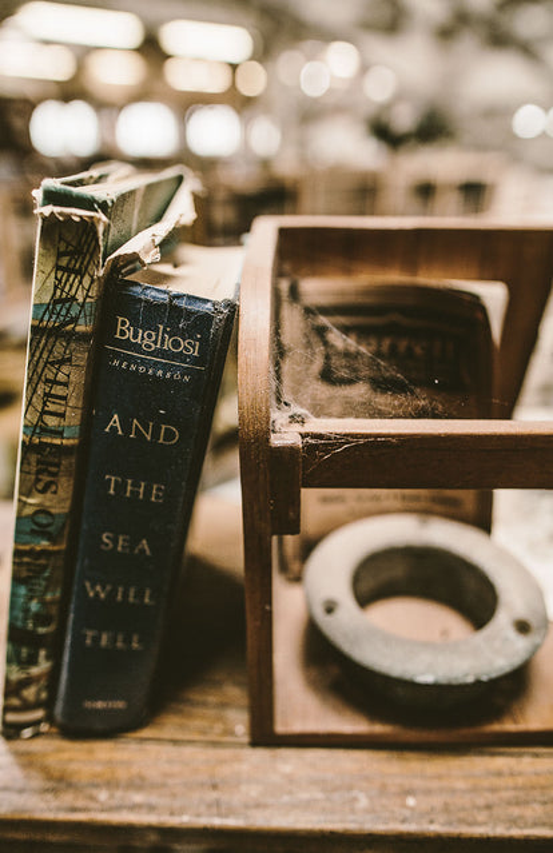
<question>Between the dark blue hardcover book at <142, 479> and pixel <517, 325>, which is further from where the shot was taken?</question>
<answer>pixel <517, 325></answer>
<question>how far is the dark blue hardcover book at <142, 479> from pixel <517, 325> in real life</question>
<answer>277 millimeters</answer>
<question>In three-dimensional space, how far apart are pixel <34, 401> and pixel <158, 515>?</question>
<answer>80 millimeters</answer>
